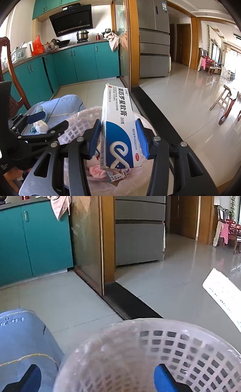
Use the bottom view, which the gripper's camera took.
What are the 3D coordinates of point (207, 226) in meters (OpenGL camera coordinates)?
(2.073, 1.651, -3.627)

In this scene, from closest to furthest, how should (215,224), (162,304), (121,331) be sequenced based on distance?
1. (121,331)
2. (162,304)
3. (215,224)

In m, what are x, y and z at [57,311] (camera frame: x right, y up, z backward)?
(-0.425, -0.113, -1.142)

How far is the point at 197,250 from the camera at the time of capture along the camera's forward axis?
3.067 metres

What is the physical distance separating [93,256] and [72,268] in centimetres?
57.1

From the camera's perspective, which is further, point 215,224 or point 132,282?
point 215,224

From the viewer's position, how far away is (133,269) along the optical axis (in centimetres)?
186.3

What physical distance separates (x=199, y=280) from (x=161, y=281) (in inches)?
18.72

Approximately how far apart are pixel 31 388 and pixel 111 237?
1.340 meters

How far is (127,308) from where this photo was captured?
1.171 m

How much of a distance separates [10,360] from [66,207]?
1491 mm

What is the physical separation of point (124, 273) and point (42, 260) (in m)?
0.810

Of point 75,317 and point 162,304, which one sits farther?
point 162,304

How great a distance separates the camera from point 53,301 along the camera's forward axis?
1261 millimetres

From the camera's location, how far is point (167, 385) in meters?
0.088

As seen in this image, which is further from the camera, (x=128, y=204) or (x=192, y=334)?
(x=128, y=204)

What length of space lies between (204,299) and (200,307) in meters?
0.153

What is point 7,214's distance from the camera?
1.179 meters

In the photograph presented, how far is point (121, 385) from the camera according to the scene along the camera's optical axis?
310 mm

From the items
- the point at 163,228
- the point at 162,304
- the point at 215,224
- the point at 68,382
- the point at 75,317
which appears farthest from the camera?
the point at 215,224

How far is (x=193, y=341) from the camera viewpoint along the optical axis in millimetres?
283

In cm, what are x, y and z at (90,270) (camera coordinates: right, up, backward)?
(-24.8, 20.0, -143.9)

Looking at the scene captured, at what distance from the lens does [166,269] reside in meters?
1.958
